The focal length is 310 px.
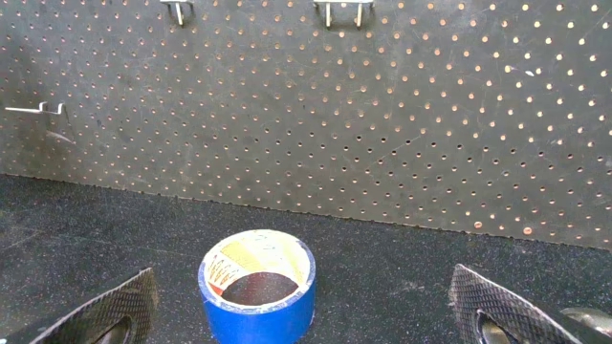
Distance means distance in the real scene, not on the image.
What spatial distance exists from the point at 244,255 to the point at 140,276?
0.21 metres

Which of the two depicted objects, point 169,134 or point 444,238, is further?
point 169,134

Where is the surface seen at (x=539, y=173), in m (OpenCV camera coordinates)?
(0.241, -0.002, 0.317)

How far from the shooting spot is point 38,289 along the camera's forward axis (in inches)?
11.37

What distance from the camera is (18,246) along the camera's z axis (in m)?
0.34

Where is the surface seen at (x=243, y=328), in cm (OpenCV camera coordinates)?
(-4.3, 10.9, 22.3)

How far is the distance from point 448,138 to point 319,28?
16.9 centimetres

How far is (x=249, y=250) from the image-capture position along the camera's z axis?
290 mm

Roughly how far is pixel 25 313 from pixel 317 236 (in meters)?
0.27

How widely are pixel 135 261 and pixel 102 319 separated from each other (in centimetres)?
28.6

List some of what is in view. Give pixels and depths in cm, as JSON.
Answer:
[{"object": "pegboard", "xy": [383, 114], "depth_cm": 32.3}, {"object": "tape roll", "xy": [258, 286], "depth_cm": 29.5}]

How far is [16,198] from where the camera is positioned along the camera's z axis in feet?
1.37

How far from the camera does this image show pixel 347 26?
0.29 meters

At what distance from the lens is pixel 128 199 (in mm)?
418

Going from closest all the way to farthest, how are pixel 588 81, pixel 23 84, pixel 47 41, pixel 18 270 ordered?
pixel 588 81, pixel 18 270, pixel 47 41, pixel 23 84

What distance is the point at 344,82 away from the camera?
0.32 metres

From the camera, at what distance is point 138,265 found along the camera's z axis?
316mm

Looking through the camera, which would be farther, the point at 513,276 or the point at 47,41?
the point at 47,41
